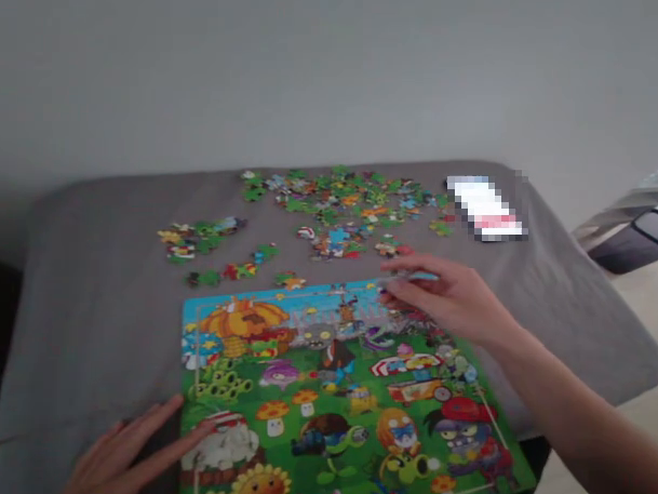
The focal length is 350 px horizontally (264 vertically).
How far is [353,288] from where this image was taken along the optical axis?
1.353 ft

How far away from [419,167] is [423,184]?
45mm

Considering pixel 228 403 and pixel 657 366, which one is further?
pixel 657 366

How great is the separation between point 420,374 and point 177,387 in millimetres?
233

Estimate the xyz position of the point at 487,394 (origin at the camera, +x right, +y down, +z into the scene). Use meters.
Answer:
(0.164, 0.203, 0.325)

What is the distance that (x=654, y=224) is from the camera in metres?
1.07

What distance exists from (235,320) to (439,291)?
21.7 centimetres

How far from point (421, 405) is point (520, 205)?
16.06 inches

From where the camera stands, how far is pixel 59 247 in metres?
0.41

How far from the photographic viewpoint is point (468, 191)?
523mm

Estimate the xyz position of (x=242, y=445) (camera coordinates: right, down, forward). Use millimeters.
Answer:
(-74, 228, 291)

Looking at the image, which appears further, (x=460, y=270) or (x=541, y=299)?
(x=541, y=299)

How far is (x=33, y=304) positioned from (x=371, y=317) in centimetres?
33.4

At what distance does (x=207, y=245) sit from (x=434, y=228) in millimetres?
296

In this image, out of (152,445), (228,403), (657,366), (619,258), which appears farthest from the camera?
(619,258)

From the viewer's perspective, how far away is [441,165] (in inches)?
22.28

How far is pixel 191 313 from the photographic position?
37.5cm

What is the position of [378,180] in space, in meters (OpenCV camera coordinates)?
(0.078, -0.134, 0.539)

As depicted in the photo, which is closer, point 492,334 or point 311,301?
point 492,334

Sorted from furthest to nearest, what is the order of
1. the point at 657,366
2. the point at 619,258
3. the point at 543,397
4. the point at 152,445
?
1. the point at 619,258
2. the point at 657,366
3. the point at 152,445
4. the point at 543,397

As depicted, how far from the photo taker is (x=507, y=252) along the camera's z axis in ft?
1.51

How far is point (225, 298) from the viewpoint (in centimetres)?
39.2

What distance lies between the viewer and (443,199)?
523mm
